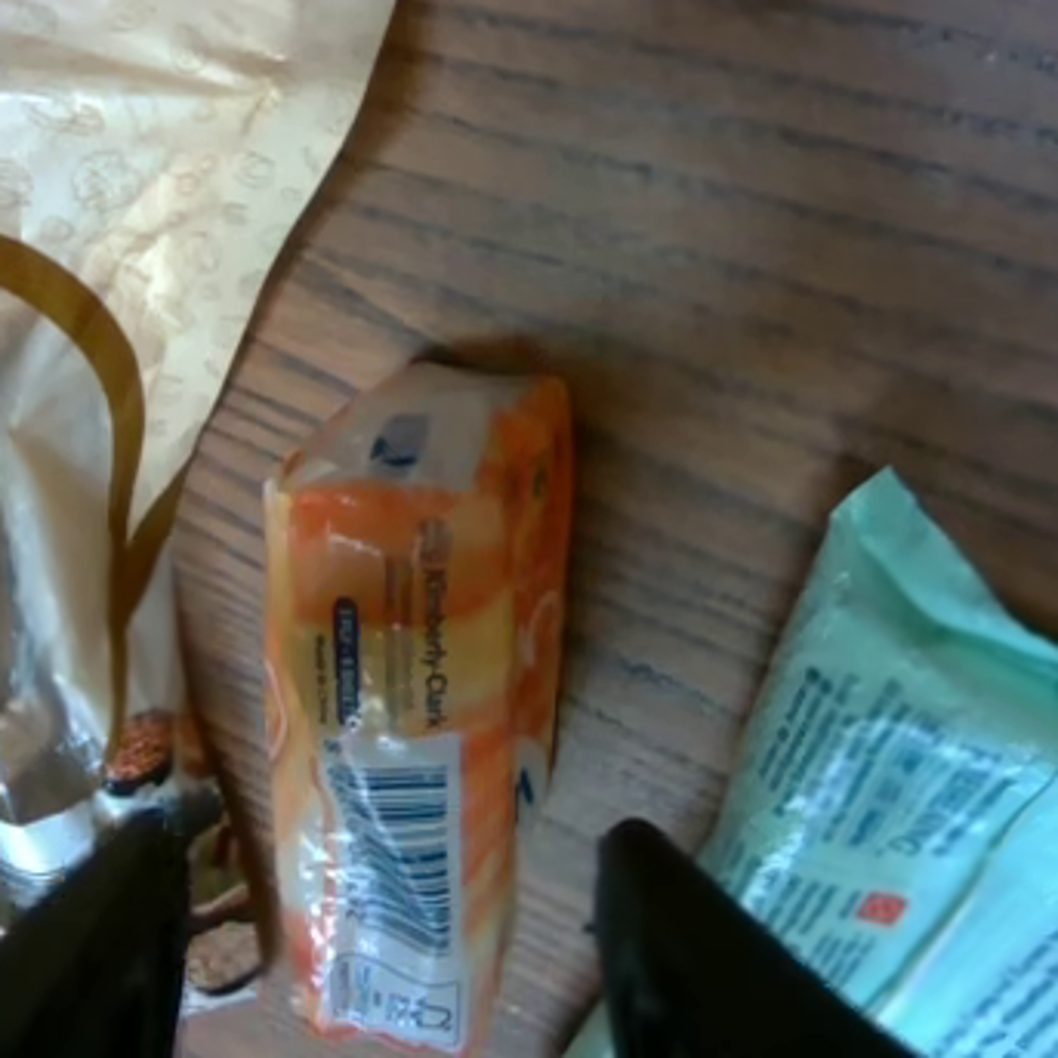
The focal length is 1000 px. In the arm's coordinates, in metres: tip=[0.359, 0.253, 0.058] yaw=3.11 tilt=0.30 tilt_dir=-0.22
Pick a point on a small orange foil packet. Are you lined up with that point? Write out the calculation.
Small orange foil packet: pixel (417, 658)
Spot straight below the gripper: (433, 791)
Offset right in the image ≈ -0.002 m
Offset up in the image ≈ 0.015 m
Image right, in the arm's axes = (cos(yaw), sin(yaw)) = (cos(3.11), sin(3.11)) = (-1.000, 0.032)
Image up, in the arm's axes = (-sin(yaw), cos(yaw)) = (-0.032, -1.000)
Move = offset right × image right + offset up × image up = -0.002 × (-1.000, 0.032) + 0.015 × (-0.032, -1.000) = (0.002, -0.015) m
New position = tip + move = (0.359, 0.253) + (0.002, -0.015) = (0.361, 0.238) m
Distance to move = √(0.002² + (-0.015)²) = 0.015 m
Lined up (within 0.02 m)? 0.015 < 0.02, so yes
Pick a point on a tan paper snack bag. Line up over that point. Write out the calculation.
Tan paper snack bag: pixel (134, 226)
Spot straight below the gripper: (433, 791)
Offset right in the image ≈ -0.049 m
Offset up in the image ≈ 0.052 m
Image right, in the arm's axes = (cos(yaw), sin(yaw)) = (cos(3.11), sin(3.11)) = (-1.000, 0.032)
Image up, in the arm's axes = (-sin(yaw), cos(yaw)) = (-0.032, -1.000)
Move = offset right × image right + offset up × image up = -0.049 × (-1.000, 0.032) + 0.052 × (-0.032, -1.000) = (0.047, -0.054) m
New position = tip + move = (0.359, 0.253) + (0.047, -0.054) = (0.406, 0.199) m
Distance to move = √(0.047² + (-0.054)²) = 0.072 m
Lined up before moving (within 0.02 m)? 0.072 ≥ 0.02, so no
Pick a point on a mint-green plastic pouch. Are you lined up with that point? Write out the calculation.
Mint-green plastic pouch: pixel (997, 781)
Spot straight below the gripper: (433, 791)
Offset right in the image ≈ 0.059 m
Offset up in the image ≈ -0.003 m
Image right, in the arm's axes = (cos(yaw), sin(yaw)) = (cos(3.11), sin(3.11)) = (-1.000, 0.032)
Image up, in the arm's axes = (-sin(yaw), cos(yaw)) = (-0.032, -1.000)
Move = offset right × image right + offset up × image up = 0.059 × (-1.000, 0.032) + (-0.003) × (-0.032, -1.000) = (-0.059, 0.005) m
New position = tip + move = (0.359, 0.253) + (-0.059, 0.005) = (0.300, 0.258) m
Distance to move = √((-0.059)² + 0.005²) = 0.059 m
Lined up (within 0.02 m)? 0.059 ≥ 0.02, so no
